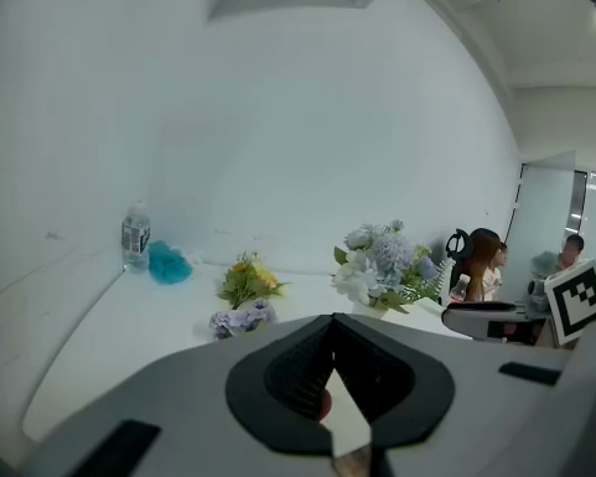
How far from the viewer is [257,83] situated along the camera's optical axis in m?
0.504

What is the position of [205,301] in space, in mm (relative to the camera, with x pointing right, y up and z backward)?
(-244, -166, -471)

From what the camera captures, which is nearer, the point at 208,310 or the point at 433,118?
the point at 208,310

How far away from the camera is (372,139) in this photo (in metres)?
0.674

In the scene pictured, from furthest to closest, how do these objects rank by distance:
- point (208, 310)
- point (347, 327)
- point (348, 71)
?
point (348, 71) > point (208, 310) > point (347, 327)

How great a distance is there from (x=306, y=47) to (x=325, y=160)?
444 mm

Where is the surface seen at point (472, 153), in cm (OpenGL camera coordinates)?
(122.4, 59.1, -89.5)

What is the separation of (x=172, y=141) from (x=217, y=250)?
1.276 feet

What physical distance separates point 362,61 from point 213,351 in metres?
0.950

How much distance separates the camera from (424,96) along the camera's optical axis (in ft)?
2.175

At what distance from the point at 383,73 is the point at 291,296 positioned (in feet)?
3.225

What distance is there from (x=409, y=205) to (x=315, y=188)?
1.747 feet

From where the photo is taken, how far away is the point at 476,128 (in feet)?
2.761

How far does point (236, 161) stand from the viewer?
0.579 m

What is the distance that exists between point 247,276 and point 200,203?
29.2cm

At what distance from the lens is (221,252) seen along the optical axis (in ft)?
2.177

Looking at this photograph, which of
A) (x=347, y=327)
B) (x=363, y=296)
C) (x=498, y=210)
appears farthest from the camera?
(x=498, y=210)

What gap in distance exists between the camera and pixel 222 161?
1.861 feet

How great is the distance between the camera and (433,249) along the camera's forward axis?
1026mm

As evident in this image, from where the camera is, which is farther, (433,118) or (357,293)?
(433,118)

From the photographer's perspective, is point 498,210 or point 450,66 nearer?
point 450,66

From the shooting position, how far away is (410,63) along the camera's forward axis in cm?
58.5

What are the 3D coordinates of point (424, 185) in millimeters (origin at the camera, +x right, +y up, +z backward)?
(673, 279, -836)
